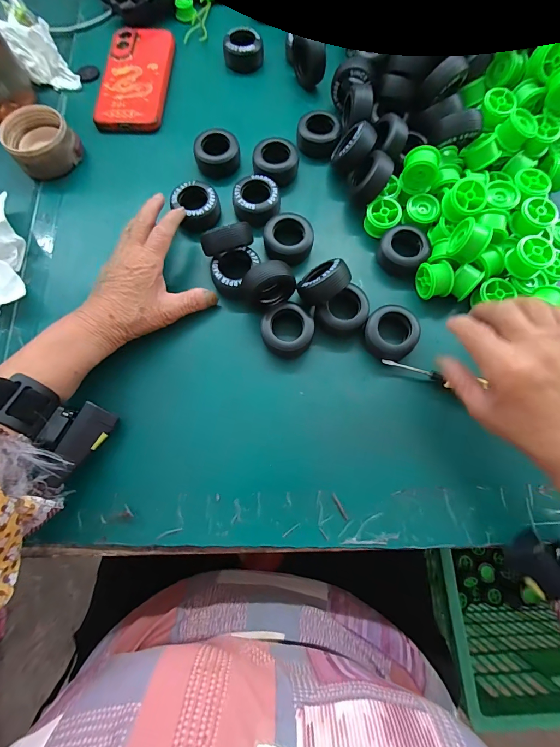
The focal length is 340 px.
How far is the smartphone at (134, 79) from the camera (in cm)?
41.5
